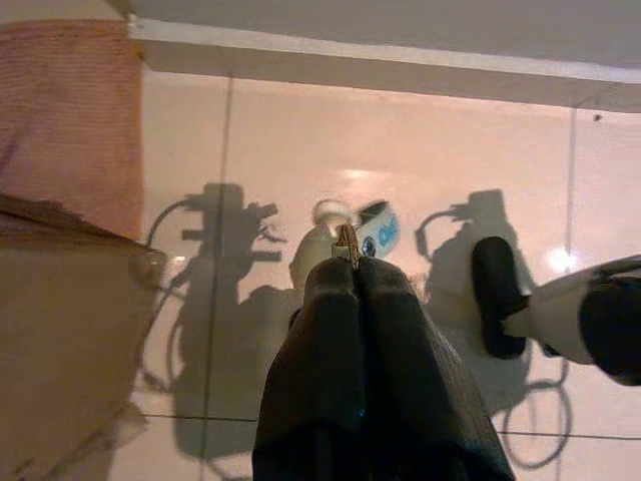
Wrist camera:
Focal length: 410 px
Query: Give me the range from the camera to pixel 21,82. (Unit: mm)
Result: 592
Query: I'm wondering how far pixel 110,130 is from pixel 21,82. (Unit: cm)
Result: 13.1
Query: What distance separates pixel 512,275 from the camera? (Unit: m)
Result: 0.640
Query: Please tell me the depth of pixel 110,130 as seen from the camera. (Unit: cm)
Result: 63.4
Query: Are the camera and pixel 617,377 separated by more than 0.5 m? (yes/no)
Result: no
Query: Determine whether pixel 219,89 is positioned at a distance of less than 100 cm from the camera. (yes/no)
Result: yes
